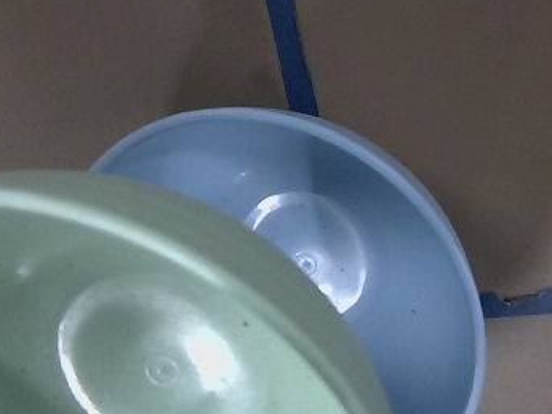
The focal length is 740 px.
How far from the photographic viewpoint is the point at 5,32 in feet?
0.944

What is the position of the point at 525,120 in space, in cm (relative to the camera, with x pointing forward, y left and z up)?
(23.2, -7.9, 2.8)

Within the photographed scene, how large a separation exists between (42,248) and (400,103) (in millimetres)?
126

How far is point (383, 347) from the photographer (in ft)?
0.830

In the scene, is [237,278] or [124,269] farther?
[124,269]

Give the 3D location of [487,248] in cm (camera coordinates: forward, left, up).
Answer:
(24.9, -7.2, -1.4)

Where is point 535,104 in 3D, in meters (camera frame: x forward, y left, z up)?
(0.229, -0.082, 0.032)

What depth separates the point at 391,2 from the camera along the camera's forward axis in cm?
23.5

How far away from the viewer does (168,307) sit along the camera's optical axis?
191 mm

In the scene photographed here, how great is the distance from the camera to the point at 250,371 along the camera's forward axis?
0.191 meters

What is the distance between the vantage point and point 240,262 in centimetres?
13.4

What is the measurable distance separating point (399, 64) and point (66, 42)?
0.124 meters

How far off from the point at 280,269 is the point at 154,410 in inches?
3.11

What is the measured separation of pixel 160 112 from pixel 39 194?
15.2 centimetres

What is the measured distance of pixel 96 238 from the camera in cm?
16.7

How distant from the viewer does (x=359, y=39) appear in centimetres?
24.2

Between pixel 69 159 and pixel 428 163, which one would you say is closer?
pixel 428 163

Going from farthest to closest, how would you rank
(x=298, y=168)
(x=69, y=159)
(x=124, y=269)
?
(x=69, y=159)
(x=298, y=168)
(x=124, y=269)

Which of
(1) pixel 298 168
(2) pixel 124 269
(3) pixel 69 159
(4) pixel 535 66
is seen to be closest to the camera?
(2) pixel 124 269

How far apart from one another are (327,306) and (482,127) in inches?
4.51

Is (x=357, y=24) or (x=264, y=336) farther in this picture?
(x=357, y=24)

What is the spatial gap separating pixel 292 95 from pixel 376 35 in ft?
0.117

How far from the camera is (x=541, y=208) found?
0.238 metres
